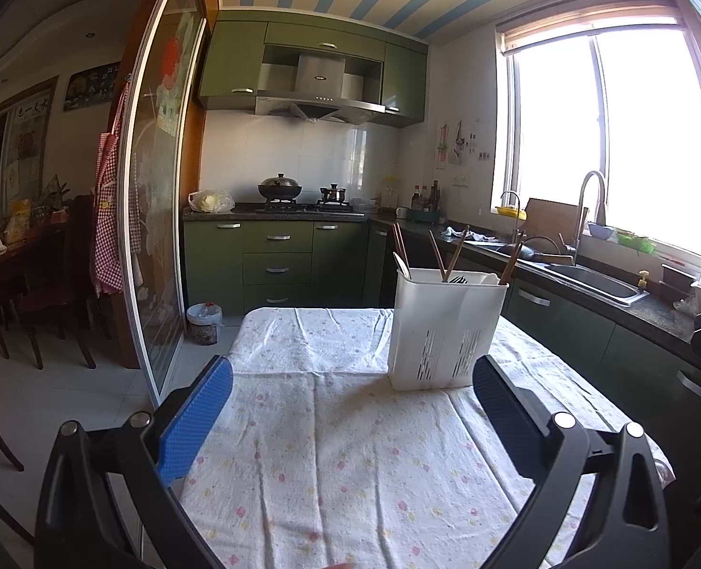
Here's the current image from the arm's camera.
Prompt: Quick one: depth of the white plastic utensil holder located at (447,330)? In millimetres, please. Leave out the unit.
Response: 350

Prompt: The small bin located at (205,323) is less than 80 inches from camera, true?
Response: yep

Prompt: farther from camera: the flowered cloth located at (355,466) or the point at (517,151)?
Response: point at (517,151)

